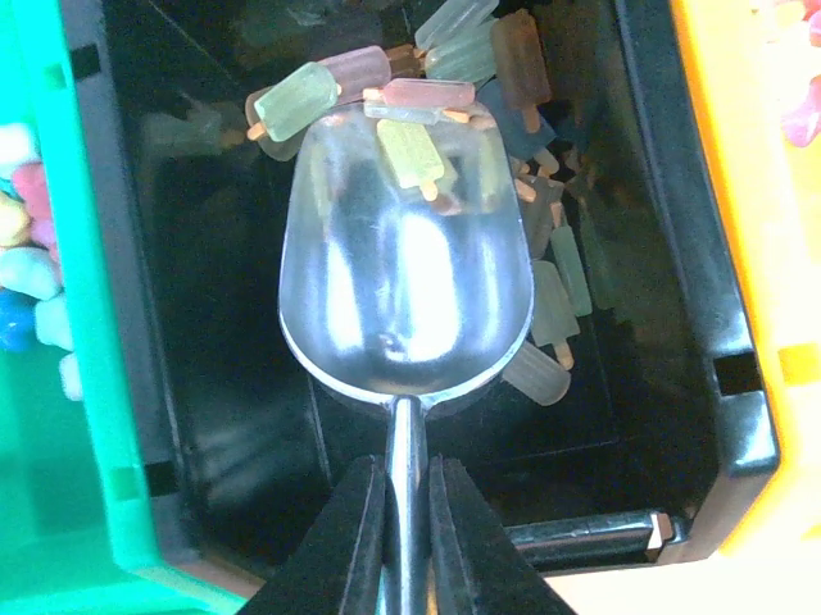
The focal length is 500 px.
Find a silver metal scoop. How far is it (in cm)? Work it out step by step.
Position in the image: (406, 291)
Edge pixels: (297, 357), (507, 362)
Size in the image = √((507 - 297)² + (362 - 357)²) = 210 px
Physical size ≈ 4.5 cm
Distance from the camera = focal length × physical size / size in the image = 500 × 4.5 / 210 = 10.7 cm
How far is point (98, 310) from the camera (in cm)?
10.1
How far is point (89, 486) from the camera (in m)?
0.179
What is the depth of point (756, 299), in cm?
8.3
